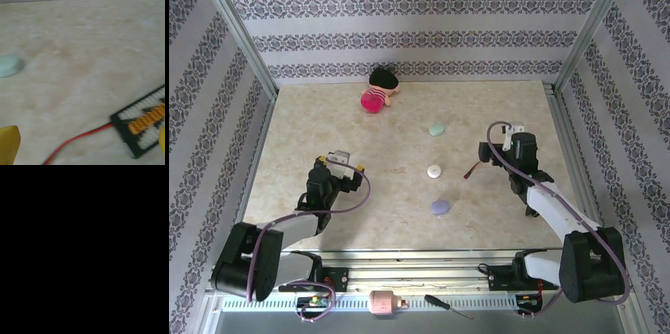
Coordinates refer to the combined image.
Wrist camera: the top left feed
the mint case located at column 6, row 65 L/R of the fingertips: Left.
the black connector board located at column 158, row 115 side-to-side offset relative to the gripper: Right: 10.2cm.
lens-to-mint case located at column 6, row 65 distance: 27.8cm.
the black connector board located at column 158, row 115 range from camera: 21.0cm.
